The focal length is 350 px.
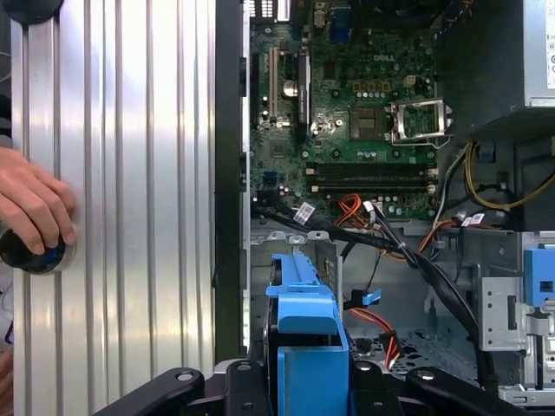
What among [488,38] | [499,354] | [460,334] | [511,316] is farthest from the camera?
[460,334]

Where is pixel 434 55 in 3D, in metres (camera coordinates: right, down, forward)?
(0.202, -0.199, 0.432)

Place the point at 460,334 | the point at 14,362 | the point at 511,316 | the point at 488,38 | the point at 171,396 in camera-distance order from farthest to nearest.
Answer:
the point at 14,362, the point at 460,334, the point at 488,38, the point at 511,316, the point at 171,396

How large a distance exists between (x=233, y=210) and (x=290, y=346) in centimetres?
16.3

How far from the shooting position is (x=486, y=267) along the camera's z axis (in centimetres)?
32.7

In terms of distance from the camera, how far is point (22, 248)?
1.254 feet

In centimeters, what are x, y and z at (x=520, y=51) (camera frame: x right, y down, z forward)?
(21.3, -13.9, 29.6)

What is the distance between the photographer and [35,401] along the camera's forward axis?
43.0cm

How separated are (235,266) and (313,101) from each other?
10.01 inches

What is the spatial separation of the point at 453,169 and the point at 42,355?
56.5cm

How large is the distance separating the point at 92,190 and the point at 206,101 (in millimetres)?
186

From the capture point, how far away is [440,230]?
409mm

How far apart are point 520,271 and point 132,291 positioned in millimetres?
419

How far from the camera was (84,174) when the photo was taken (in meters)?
0.44

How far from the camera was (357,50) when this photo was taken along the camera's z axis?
16.89 inches

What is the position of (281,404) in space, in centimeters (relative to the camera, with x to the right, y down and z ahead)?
(0.2, 5.9, 10.5)

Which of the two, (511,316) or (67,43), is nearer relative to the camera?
(511,316)

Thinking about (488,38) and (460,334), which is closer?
(488,38)

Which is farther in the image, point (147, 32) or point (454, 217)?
point (147, 32)

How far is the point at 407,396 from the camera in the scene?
0.357 feet

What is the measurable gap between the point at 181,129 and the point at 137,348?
0.29 m

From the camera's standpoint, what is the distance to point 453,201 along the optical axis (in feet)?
1.43

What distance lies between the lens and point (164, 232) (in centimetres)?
43.9
